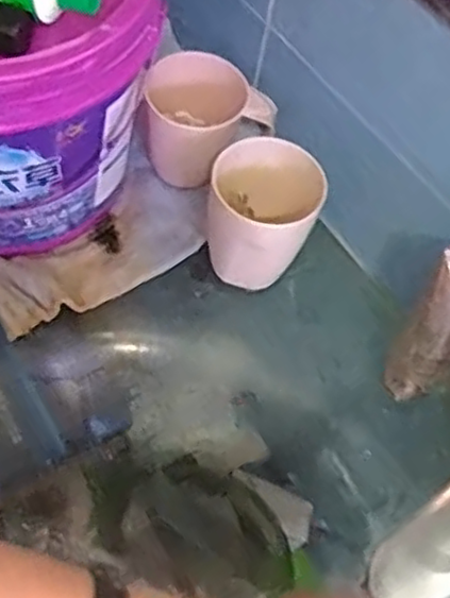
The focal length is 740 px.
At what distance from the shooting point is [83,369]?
57.1 centimetres

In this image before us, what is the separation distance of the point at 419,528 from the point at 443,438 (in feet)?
0.47

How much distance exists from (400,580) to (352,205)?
308 millimetres

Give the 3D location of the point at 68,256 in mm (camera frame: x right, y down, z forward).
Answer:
(-123, -34, 570)

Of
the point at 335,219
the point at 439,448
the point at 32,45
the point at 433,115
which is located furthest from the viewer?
the point at 335,219

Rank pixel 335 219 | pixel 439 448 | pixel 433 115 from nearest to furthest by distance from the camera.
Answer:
pixel 433 115 < pixel 439 448 < pixel 335 219

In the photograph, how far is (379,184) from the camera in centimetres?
58.9

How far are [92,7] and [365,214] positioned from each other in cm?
29.0

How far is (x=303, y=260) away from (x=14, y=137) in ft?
0.82

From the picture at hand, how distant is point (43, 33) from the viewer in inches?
16.15

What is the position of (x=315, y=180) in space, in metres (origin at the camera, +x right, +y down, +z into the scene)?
(0.066, -0.088, 0.546)

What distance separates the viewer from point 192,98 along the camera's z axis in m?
0.59

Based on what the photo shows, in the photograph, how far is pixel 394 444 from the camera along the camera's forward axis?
1.873ft

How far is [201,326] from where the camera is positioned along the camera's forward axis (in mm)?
584

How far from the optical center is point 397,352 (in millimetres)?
548

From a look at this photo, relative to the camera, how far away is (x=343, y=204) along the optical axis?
627 millimetres

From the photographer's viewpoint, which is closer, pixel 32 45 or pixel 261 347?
pixel 32 45

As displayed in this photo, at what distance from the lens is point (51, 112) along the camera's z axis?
425mm

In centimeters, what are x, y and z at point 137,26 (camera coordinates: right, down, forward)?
(-5.2, -16.5, 43.2)

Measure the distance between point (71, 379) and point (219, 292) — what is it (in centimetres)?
13.4

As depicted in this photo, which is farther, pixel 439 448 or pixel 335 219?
pixel 335 219

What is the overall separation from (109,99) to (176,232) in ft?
0.51

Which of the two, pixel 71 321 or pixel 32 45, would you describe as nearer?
pixel 32 45
